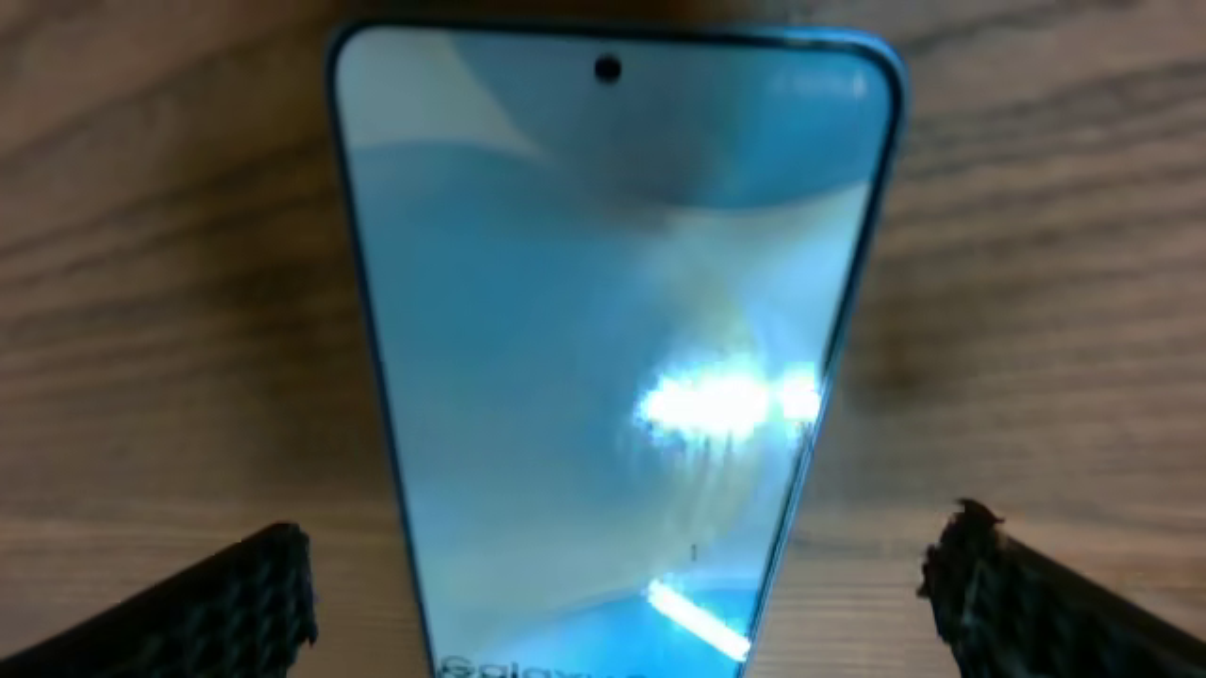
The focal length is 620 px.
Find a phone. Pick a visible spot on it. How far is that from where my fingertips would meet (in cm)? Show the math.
Where the fingertips would meet: at (598, 556), depth ≈ 9.5 cm
Phone: at (613, 181), depth ≈ 8.5 cm
Forward = object depth − fingertip depth = 8.5 − 9.5 = -1.0 cm
Right of the fingertips ≈ 0.2 cm
Down from the fingertips ≈ -5.6 cm
Distance = √(forward² + right² + down²) = √((-1.0)² + 0.2² + (-5.6)²) = 5.7 cm
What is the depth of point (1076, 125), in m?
0.08
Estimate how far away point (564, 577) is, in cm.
12.7
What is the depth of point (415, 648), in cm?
15.8
